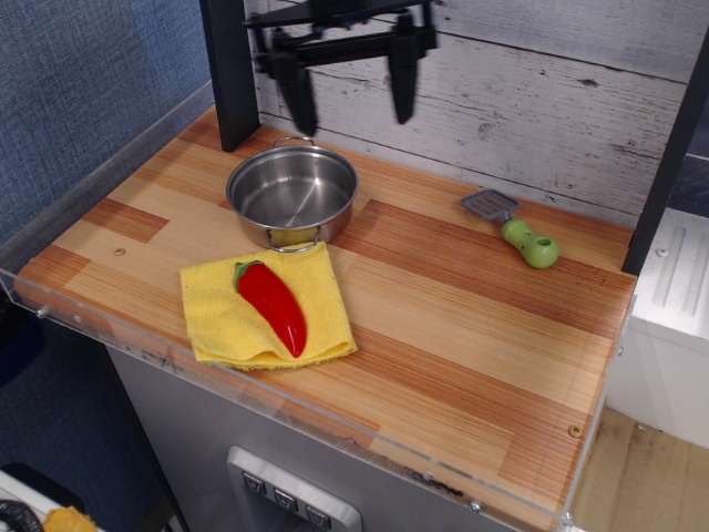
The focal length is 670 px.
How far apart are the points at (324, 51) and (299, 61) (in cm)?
1.5
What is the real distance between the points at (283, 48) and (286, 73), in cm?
1.3
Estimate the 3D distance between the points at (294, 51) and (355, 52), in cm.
3.3
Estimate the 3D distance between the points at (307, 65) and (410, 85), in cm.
5.8
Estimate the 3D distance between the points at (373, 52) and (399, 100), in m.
0.029
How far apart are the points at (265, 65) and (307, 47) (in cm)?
2.6
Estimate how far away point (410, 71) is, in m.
0.363
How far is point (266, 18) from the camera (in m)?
0.365
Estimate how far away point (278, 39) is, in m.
0.367
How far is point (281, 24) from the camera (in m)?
0.358
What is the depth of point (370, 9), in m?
0.349
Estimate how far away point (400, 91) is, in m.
0.371
